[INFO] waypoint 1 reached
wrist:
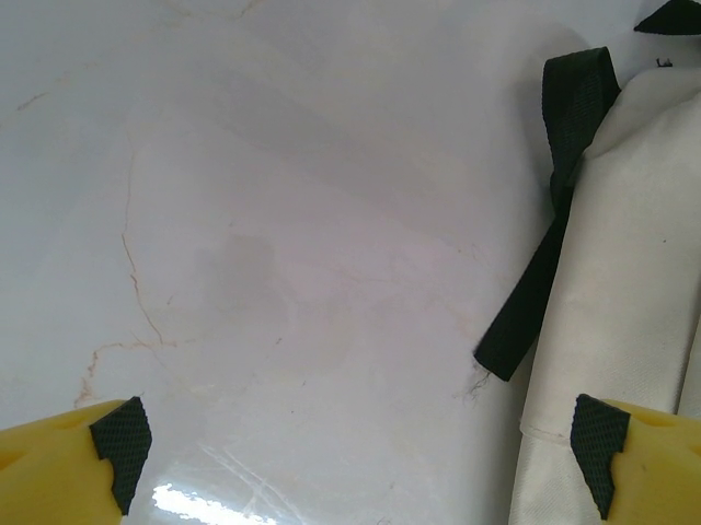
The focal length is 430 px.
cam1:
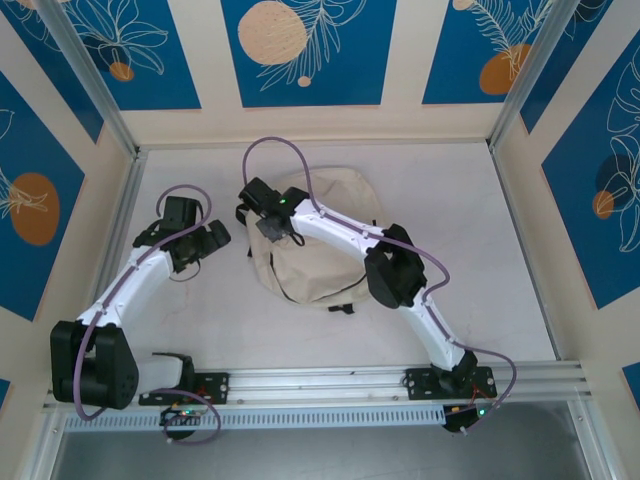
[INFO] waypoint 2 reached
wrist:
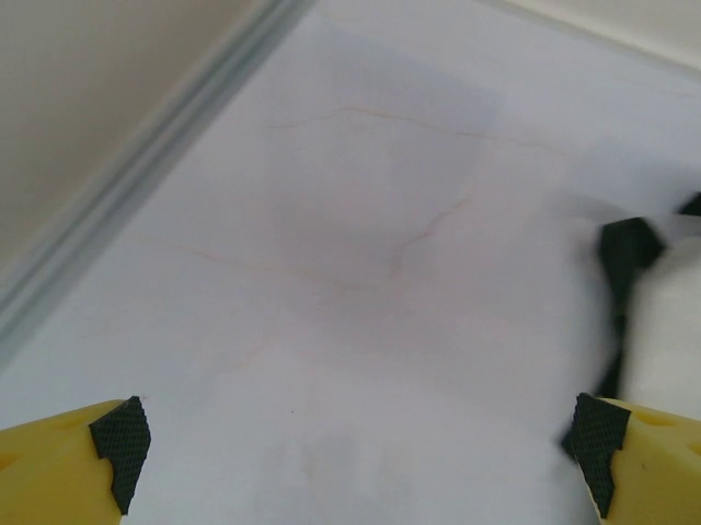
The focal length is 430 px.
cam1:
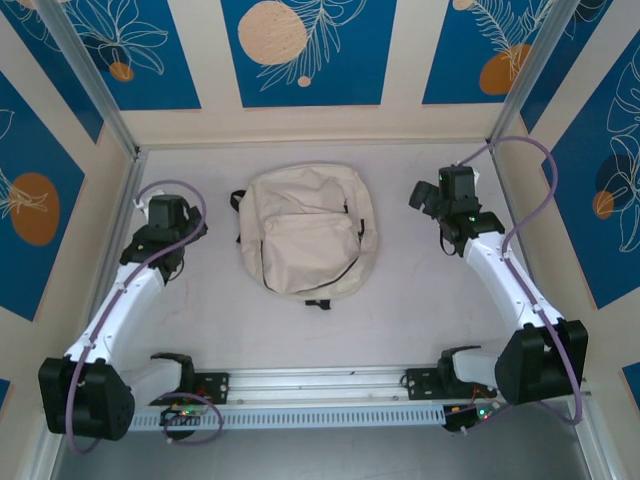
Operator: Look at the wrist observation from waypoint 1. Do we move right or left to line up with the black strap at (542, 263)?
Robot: right
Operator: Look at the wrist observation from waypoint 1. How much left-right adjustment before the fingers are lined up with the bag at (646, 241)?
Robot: right by 0.125 m
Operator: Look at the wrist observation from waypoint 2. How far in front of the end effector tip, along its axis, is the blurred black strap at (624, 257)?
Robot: 0.184 m
